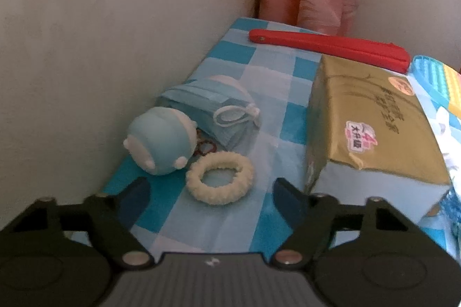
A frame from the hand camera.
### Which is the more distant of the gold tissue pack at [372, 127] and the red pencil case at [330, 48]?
red pencil case

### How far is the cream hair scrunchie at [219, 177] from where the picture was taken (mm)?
190

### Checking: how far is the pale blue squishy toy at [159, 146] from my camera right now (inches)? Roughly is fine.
7

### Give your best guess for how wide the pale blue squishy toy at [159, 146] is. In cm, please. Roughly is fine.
5

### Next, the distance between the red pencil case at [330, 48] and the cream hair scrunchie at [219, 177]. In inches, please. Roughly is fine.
11

